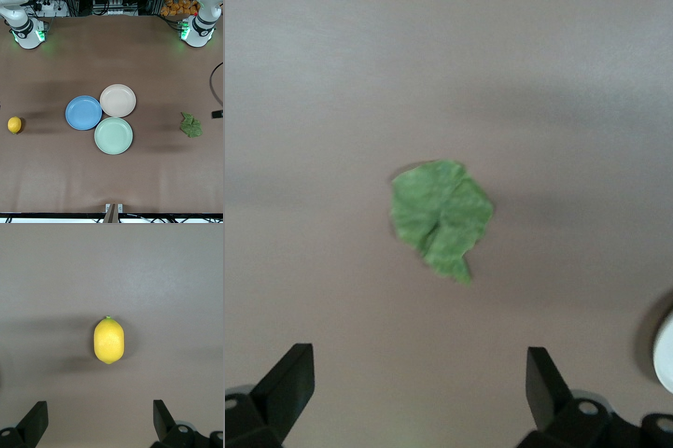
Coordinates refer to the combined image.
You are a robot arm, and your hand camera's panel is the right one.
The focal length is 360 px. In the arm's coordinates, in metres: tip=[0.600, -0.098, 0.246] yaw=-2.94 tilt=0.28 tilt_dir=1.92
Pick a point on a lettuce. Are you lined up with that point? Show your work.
Lettuce: pixel (441, 218)
Spot straight below the gripper: (423, 202)
Offset right in the image ~ 0.019 m
Offset up in the image ~ -0.018 m
Image right, in the arm's axes = (cos(yaw), sin(yaw)) = (cos(-2.94), sin(-2.94)) = (-0.980, -0.200)
Image up, in the arm's axes = (-sin(yaw), cos(yaw)) = (0.200, -0.980)
Move = offset right * image right + offset up * image up = 0.019 * (-0.980, -0.200) + (-0.018) * (0.200, -0.980) = (-0.022, 0.014) m
Target = tip + move = (0.600, -0.098) + (-0.022, 0.014) = (0.578, -0.084) m
Distance to move = sqrt((-0.022)**2 + 0.014**2) = 0.026 m
Lined up (within 0.02 m)? 0.026 >= 0.02, so no
